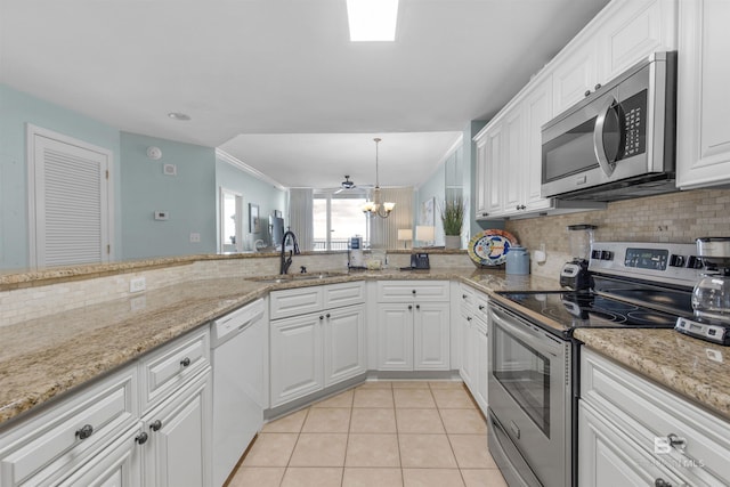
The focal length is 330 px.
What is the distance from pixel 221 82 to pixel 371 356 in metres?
2.47

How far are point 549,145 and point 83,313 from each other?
7.75ft

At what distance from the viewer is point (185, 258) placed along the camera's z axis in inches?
88.2

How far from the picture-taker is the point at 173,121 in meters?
3.38

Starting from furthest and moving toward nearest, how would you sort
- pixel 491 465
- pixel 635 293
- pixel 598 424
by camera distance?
pixel 491 465, pixel 635 293, pixel 598 424

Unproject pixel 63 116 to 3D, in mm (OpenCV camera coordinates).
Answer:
(-2866, -1203, 3107)

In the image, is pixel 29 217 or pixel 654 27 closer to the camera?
pixel 654 27

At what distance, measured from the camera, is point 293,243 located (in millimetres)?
2812

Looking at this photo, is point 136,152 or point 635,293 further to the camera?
point 136,152

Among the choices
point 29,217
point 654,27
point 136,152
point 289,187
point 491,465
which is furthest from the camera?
point 289,187

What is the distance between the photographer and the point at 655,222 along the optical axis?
1504 mm

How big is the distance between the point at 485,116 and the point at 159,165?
383cm

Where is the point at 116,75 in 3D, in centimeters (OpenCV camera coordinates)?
(-184, -125, 243)

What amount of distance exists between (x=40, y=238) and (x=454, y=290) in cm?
368

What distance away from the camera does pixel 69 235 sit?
10.5 ft

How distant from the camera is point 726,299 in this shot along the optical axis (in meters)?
0.94

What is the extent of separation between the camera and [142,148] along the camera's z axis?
12.9 feet

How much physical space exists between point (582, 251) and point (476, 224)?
4.07 feet

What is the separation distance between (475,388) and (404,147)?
3.74 meters

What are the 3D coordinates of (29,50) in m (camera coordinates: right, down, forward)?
(-2.18, -1.25, 2.12)

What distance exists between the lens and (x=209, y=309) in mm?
1410

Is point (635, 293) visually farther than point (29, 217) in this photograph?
No

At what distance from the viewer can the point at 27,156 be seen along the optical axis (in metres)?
2.83
